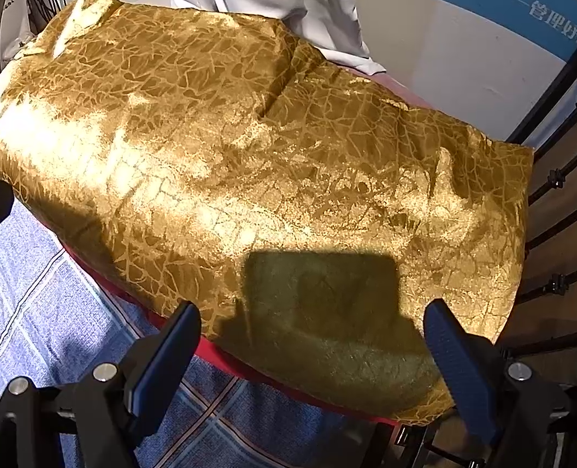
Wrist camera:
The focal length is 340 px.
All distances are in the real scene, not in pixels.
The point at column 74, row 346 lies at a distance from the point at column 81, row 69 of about 37.8 cm.
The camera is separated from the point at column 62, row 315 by 42.3 cm.
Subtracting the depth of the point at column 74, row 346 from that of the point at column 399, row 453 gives 34.4 cm.
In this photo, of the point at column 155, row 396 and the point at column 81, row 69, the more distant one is the point at column 81, row 69.
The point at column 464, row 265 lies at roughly 22.0 cm from the camera.
